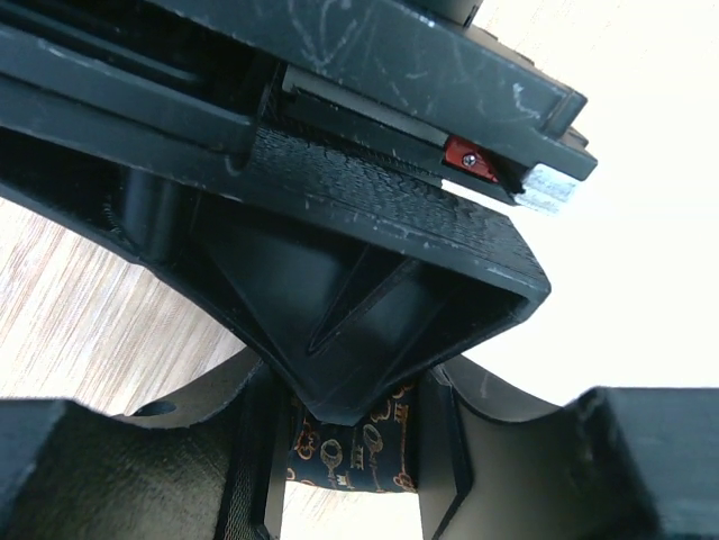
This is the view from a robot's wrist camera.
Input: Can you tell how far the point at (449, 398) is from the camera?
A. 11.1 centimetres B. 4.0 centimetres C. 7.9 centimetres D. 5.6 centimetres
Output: C
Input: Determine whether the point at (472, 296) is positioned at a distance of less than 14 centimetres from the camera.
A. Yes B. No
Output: A
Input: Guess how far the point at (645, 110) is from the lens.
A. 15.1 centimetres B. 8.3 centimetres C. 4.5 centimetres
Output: A
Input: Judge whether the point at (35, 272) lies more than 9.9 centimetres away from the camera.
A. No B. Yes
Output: B
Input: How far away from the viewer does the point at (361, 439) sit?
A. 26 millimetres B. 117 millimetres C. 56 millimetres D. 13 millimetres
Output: B
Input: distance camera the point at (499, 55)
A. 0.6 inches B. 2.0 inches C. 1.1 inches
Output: B
